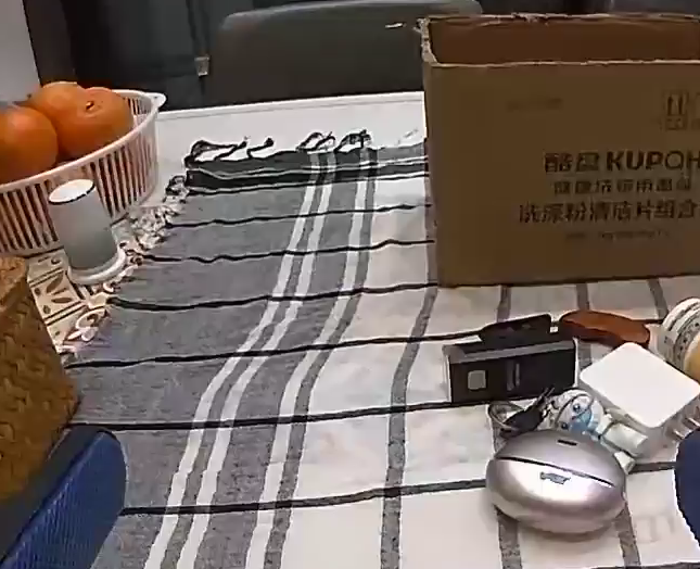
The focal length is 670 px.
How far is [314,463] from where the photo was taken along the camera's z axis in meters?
0.330

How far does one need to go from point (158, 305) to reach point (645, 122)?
0.344 meters

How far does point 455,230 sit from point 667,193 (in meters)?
0.138

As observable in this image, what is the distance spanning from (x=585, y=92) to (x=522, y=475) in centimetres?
21.5

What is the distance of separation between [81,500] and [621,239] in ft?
1.253

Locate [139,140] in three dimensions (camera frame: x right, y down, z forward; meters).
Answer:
(-0.195, -0.129, 0.583)

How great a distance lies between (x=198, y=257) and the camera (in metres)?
0.512

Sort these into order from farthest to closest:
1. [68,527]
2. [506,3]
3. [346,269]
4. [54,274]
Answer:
1. [506,3]
2. [54,274]
3. [346,269]
4. [68,527]

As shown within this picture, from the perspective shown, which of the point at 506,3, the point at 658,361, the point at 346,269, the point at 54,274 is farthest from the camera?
the point at 506,3

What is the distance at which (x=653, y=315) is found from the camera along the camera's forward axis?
392 mm

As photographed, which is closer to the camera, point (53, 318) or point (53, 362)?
point (53, 362)

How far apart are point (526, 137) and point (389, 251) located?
6.06 inches

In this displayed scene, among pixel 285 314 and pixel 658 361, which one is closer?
pixel 658 361

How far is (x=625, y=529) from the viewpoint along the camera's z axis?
0.269m

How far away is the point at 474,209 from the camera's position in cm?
40.1

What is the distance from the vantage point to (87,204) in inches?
18.89

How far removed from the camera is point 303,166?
644mm

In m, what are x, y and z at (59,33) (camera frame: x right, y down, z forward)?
(-0.852, -0.705, 1.698)

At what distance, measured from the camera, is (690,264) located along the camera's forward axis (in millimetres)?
410

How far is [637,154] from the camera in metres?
0.369

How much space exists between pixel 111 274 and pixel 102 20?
152.9cm

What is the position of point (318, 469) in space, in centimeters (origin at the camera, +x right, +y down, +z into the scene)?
(-1.6, 9.3, 32.6)

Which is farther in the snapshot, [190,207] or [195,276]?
[190,207]
